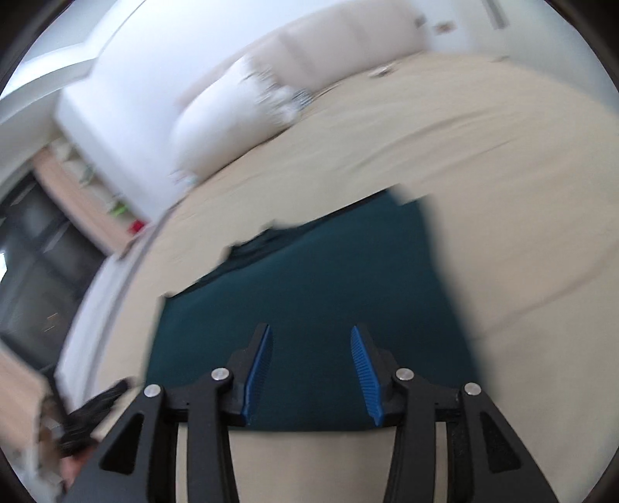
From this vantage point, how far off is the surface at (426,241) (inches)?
7.9in
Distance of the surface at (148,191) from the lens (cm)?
156.7cm
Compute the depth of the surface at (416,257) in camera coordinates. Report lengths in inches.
7.6in
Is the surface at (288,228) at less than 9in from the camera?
No
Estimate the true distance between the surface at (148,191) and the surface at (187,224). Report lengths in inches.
51.4in
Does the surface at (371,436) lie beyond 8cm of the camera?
Yes
